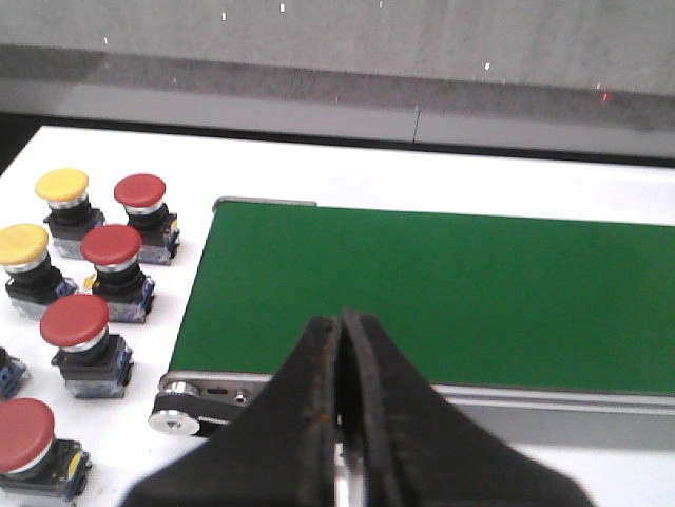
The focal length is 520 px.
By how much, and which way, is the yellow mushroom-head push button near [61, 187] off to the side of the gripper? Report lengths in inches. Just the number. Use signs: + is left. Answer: 8.0
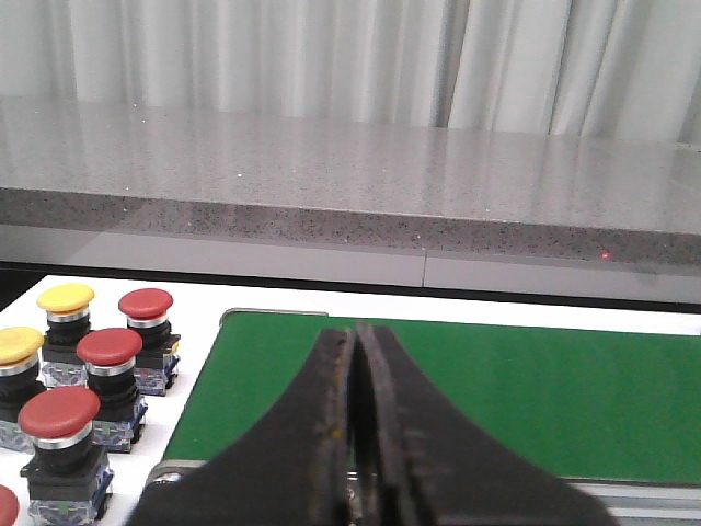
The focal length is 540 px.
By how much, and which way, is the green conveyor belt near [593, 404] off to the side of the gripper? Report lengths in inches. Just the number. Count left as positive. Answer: -5.8
